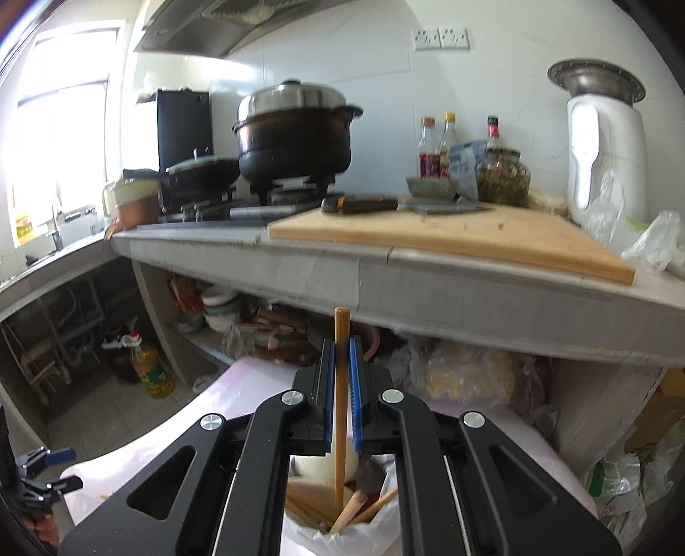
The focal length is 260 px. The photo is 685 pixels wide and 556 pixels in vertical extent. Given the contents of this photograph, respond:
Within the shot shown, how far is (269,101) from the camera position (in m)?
0.43

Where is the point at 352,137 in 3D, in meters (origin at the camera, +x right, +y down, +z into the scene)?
(0.040, -0.472, 0.761)

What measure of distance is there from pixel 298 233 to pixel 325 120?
1.024ft

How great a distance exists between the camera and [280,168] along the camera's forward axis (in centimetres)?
48.7

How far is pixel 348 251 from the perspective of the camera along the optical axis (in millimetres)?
271

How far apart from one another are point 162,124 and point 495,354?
4.561ft

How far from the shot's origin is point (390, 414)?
2.91 inches

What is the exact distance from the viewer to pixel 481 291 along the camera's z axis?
215 mm

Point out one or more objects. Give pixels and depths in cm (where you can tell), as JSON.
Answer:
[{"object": "concrete counter", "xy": [385, 274], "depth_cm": 25.8}, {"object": "cutting board", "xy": [450, 235], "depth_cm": 23.3}, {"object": "holder", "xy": [343, 543]}]

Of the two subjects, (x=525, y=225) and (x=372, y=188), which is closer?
(x=525, y=225)

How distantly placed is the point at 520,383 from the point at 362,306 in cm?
42.1

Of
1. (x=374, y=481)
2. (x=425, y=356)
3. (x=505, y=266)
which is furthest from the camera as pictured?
(x=425, y=356)

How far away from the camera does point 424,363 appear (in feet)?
1.73

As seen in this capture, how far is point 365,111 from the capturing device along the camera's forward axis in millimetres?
706

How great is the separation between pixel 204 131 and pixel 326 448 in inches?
54.21

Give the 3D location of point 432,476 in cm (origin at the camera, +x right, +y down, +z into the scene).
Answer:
(2.2, 4.5, 4.7)

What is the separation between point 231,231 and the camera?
0.40m

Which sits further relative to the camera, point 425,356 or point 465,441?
point 425,356
